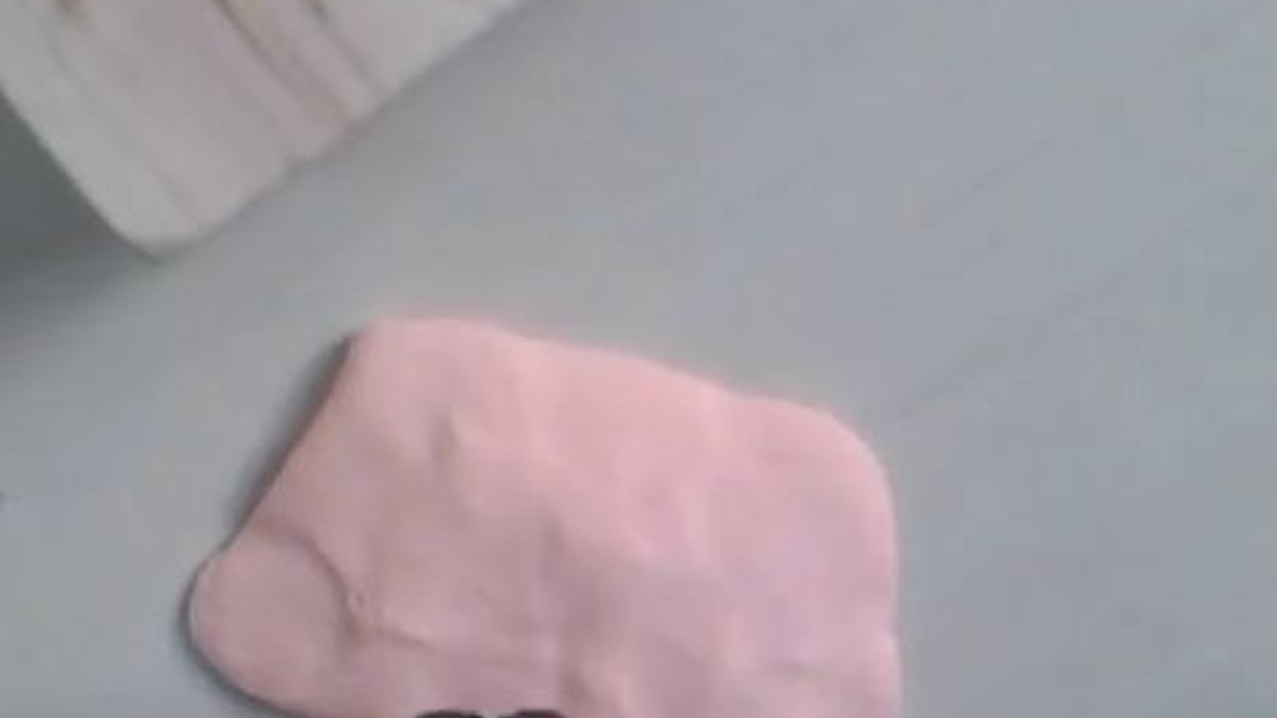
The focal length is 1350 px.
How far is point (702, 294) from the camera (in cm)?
14.7
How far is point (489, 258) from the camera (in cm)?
14.7
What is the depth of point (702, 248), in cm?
14.6
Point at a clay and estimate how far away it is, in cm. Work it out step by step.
Pixel: (620, 543)
Opposite edges: (267, 492), (893, 642)
Size in the image = sqrt((893 - 267)**2 + (642 - 492)**2) = 644 px
Physical size ~ 7.3 cm
Depth = focal length * physical size / size in the image = 1350 * 7.3 / 644 = 15.3 cm
